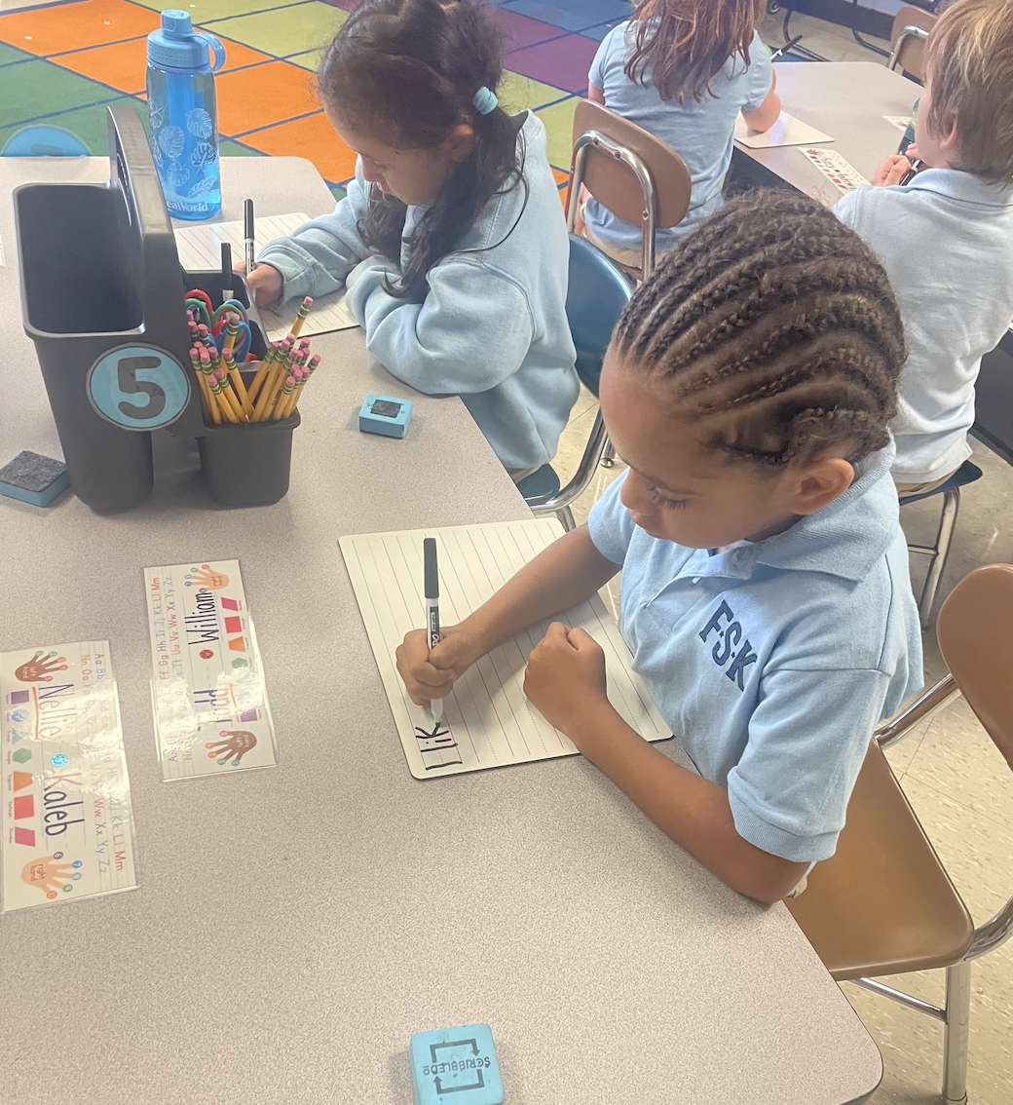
need width of the name tag card @ 206,670
Reply in plain English.
Side to side, the width of the name tag card @ 206,670 is about 8 cm.
So how long's the name tag card @ 206,670? Reply in plain English.
A ruler laid along the name tag card @ 206,670 would read about 16 cm.
Report the longest visible dimension of the black pencil caddy @ 130,334. Reply in plain English.
The overall length of the black pencil caddy @ 130,334 works out to 29 cm.
How long would the black pen @ 431,610 be if I held it up to a ruler? Reply in plain English.
In real life, the black pen @ 431,610 is about 14 cm long.
Any idea how far the black pencil caddy @ 130,334 is from the black pen @ 431,610? Reply in plain English.
Taking depth into account, the black pencil caddy @ 130,334 and the black pen @ 431,610 are 32 cm apart.
